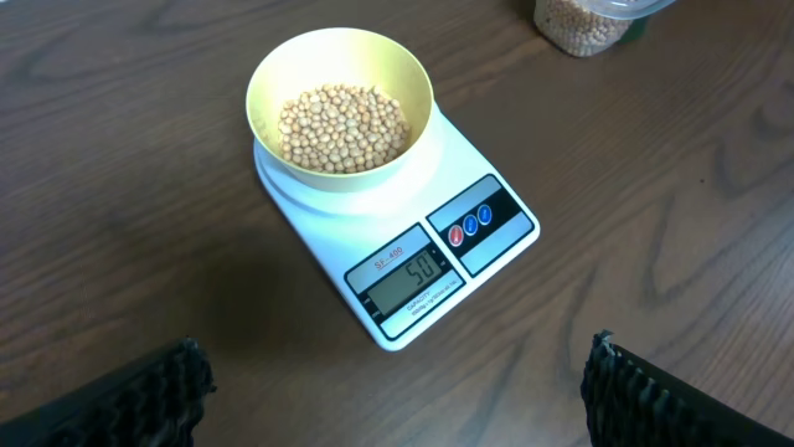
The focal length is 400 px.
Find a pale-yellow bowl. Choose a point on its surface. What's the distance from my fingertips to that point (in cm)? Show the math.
Where the fingertips would meet: pixel (396, 367), depth ~ 9.5 cm
Pale-yellow bowl: pixel (338, 109), depth ~ 29.4 cm
Forward = object depth - fingertip depth = 29.4 - 9.5 = 19.9 cm
Right of the fingertips ~ -4.5 cm
Down from the fingertips ~ -11.7 cm
Straight-line distance = sqrt(forward**2 + right**2 + down**2) = sqrt(19.9**2 + (-4.5)**2 + (-11.7)**2) = 23.5 cm
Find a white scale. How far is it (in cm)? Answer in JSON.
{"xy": [397, 230], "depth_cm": 28.7}
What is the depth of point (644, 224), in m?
0.334
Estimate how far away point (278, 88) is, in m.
0.281
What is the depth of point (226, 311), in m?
0.276
